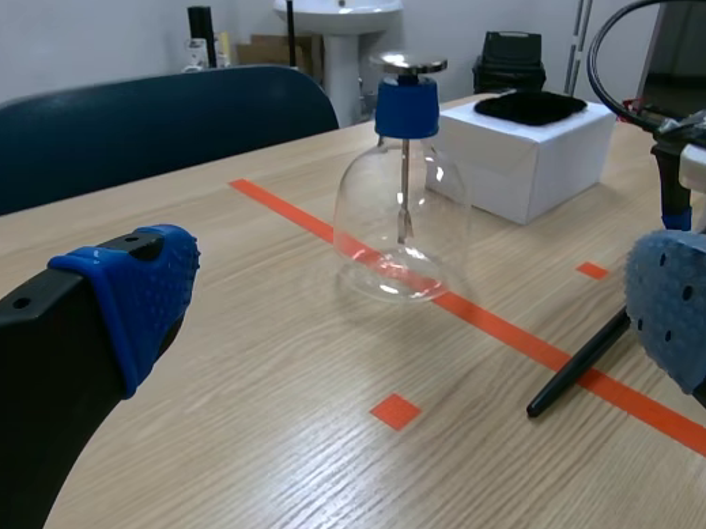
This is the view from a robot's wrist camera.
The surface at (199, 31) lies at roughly 173 centimetres from the camera.
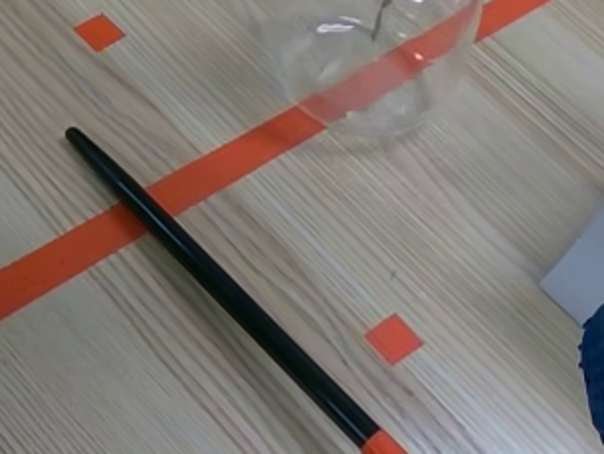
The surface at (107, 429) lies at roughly 29 centimetres from the camera.
